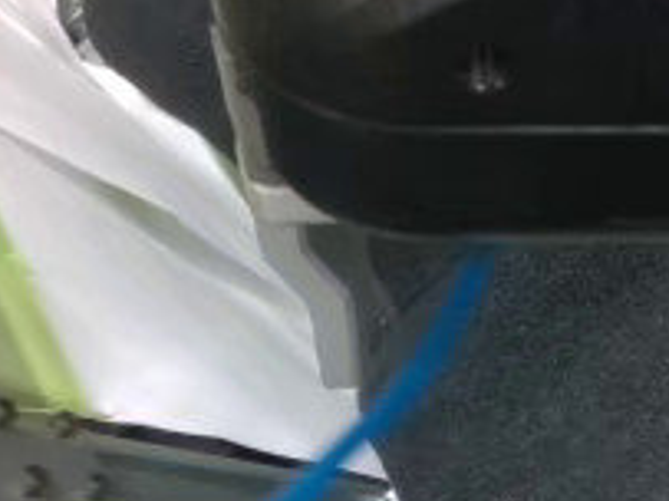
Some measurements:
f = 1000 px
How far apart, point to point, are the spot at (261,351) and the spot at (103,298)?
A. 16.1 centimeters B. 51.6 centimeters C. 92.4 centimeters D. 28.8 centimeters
A.
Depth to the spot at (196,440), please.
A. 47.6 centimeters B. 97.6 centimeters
A.
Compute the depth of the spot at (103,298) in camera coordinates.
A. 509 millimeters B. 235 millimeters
A.
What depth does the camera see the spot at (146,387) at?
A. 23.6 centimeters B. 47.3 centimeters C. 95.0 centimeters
B.
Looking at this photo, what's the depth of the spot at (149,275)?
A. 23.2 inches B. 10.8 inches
A.
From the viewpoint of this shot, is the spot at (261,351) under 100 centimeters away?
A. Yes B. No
A.
